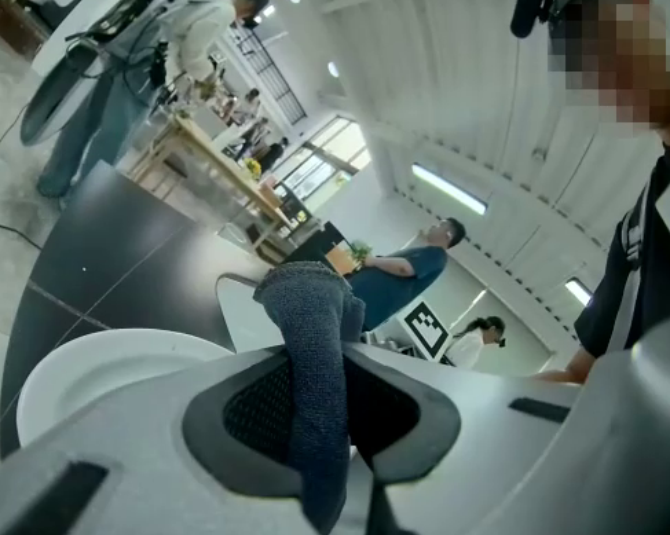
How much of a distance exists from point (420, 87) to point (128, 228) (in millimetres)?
2860

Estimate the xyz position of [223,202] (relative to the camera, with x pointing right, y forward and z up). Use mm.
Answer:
(-1534, 2522, 877)

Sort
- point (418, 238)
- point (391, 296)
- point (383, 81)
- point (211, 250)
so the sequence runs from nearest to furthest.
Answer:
point (211, 250), point (391, 296), point (383, 81), point (418, 238)

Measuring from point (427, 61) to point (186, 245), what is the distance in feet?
8.459

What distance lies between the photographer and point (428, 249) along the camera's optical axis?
1.340 meters

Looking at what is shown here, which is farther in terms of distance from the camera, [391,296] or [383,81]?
[383,81]

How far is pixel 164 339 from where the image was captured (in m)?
0.114

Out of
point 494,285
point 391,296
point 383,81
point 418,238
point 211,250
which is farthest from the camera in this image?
point 418,238

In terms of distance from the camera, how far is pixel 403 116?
243.5 centimetres

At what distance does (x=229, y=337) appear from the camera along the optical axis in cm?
20.5

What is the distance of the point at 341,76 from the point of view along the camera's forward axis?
7.104 feet

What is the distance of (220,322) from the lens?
209 millimetres

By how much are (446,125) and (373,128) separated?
1307 millimetres

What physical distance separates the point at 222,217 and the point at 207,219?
407 mm

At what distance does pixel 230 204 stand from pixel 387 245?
3.201 meters

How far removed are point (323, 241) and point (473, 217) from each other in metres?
3.496

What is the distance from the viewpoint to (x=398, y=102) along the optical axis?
2274 millimetres

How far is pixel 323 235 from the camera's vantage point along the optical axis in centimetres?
45.7

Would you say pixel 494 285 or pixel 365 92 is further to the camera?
pixel 494 285

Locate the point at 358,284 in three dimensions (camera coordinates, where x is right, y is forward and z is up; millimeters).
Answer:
(157, 1405, -112)

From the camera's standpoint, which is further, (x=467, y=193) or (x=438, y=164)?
(x=438, y=164)

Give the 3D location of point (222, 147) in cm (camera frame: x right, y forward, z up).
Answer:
(-76.1, 114.5, 81.2)

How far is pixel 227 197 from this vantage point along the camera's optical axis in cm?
254.4
